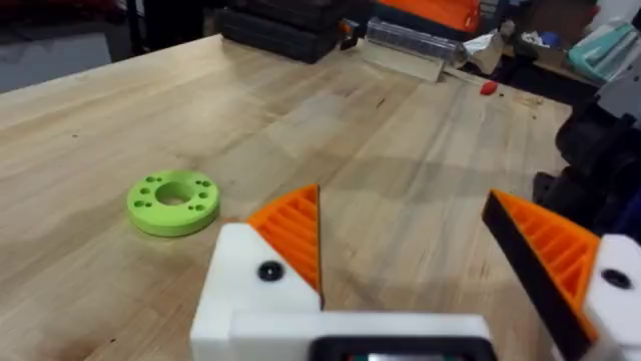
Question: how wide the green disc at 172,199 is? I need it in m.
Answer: 0.085 m

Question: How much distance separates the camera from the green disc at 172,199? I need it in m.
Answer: 0.390 m

